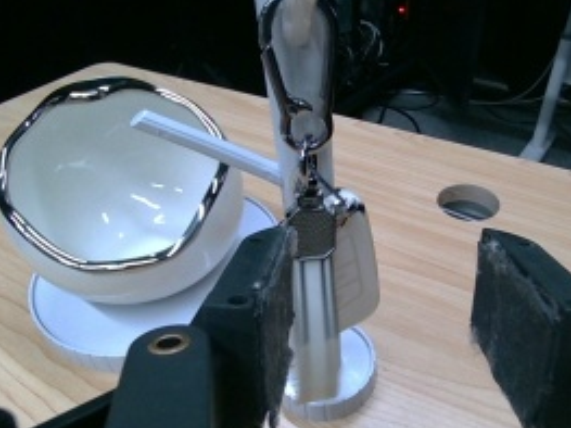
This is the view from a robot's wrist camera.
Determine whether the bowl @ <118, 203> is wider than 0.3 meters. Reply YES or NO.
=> NO
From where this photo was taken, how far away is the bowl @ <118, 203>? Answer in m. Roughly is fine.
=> 0.31
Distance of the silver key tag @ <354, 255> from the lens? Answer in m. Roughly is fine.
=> 0.18
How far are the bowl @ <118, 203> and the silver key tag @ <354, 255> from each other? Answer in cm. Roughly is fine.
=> 21
